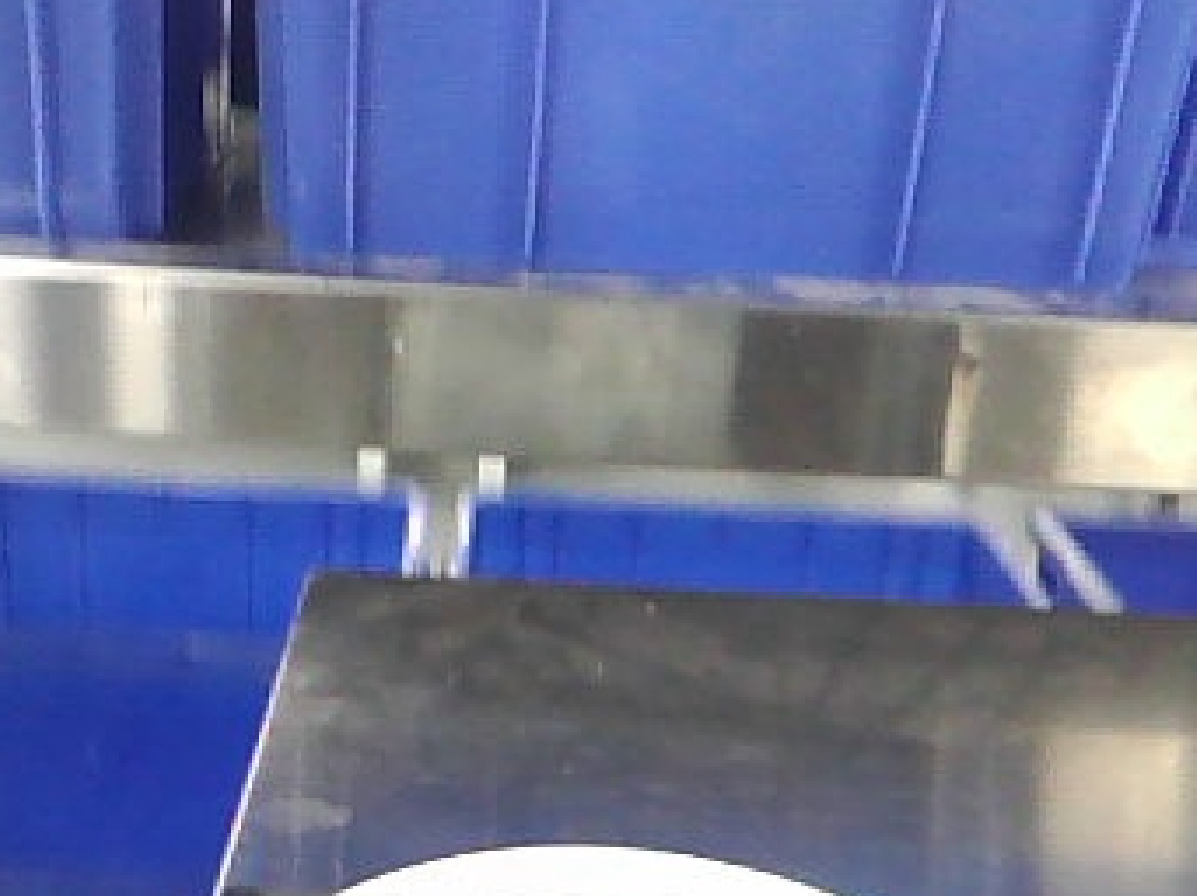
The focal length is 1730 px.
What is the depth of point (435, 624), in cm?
58.5
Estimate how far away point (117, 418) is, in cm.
58.6
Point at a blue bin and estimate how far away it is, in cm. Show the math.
Pixel: (866, 78)
Endpoints: (264, 82), (1188, 82)
Apparent size = 1188 - 264 = 924 px
Real size ≈ 32.4 cm
Depth = focal length × real size / apparent size = 1730 × 32.4 / 924 = 60.7 cm
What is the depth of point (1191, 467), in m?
0.573
